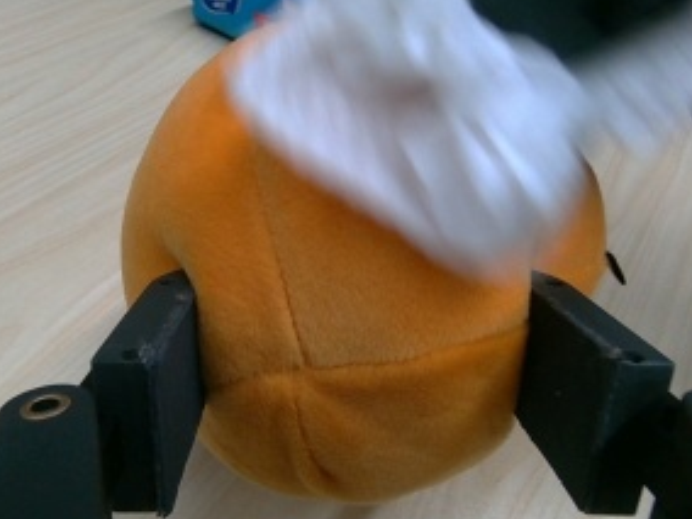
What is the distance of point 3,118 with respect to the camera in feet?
0.877

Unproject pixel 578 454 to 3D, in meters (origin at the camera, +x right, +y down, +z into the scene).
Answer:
(0.033, 0.028, 0.078)

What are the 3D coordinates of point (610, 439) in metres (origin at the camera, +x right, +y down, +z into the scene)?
(0.036, 0.025, 0.074)

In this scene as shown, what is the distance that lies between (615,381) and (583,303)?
19mm

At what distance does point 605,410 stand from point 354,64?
2.34 inches

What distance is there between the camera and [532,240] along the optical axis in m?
0.085

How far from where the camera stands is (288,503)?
163 mm

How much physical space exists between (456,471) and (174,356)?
0.054 meters

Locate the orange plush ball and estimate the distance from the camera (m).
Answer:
(339, 342), 0.081 m

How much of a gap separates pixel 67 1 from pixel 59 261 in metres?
0.256

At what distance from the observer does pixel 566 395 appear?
8.1cm

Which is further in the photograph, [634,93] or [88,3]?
[88,3]

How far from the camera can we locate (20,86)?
0.288m

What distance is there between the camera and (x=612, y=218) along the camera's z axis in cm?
29.0

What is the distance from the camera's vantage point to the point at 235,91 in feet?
0.275

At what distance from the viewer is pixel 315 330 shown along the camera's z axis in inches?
3.20
